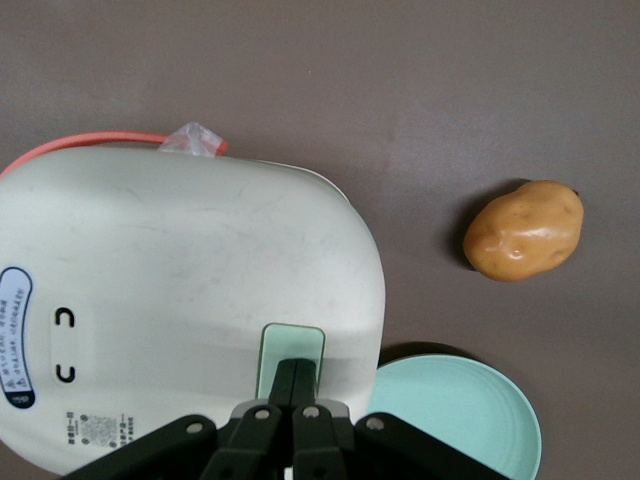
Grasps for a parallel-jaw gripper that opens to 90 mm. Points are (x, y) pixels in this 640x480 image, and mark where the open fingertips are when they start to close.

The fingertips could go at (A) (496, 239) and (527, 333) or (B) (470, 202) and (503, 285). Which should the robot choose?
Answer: B

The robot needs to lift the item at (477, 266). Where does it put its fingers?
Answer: [[498, 182], [537, 276]]

